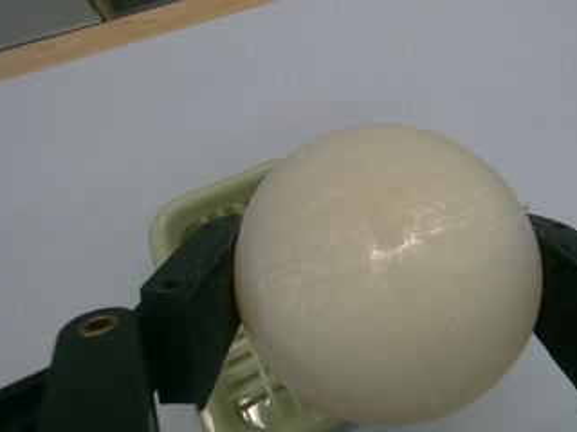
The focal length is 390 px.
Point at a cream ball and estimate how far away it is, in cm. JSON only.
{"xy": [388, 274], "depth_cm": 6.9}
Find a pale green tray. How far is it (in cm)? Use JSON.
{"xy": [253, 404], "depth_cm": 15.6}
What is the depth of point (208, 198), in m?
0.19
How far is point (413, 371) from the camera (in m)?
0.07
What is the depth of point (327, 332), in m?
0.07
